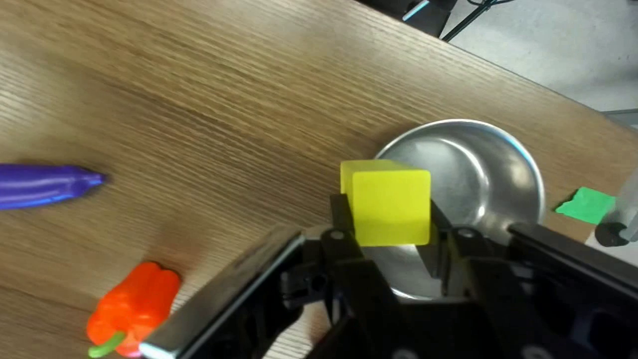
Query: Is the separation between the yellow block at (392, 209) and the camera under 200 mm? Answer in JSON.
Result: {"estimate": true}
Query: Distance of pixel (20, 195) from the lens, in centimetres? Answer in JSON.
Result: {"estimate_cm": 25.1}
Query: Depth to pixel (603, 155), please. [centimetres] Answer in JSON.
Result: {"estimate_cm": 27.5}
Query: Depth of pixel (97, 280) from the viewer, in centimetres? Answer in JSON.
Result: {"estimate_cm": 29.4}
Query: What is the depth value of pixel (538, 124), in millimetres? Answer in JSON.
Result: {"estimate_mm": 268}
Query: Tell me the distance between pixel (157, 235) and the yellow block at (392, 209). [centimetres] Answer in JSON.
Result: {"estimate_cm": 21.0}
